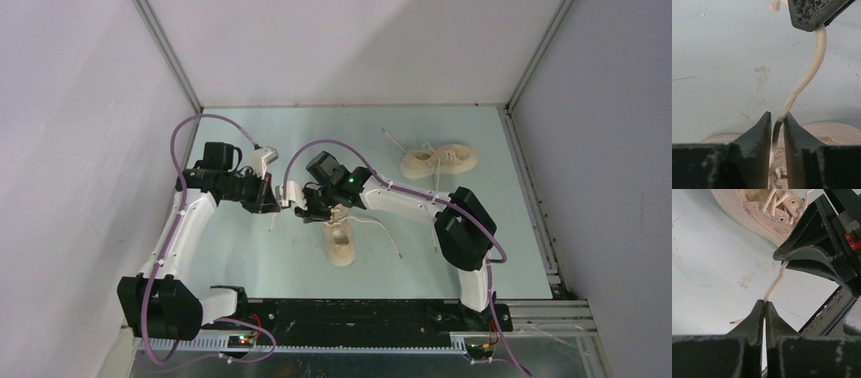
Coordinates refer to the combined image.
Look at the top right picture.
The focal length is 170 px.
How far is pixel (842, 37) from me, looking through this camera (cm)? 24.6 cm
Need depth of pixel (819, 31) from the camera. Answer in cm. 7.7 cm
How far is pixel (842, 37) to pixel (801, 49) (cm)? 6.4 cm
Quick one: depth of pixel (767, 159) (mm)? 94 mm
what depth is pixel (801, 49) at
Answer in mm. 245 mm
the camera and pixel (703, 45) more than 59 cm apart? no
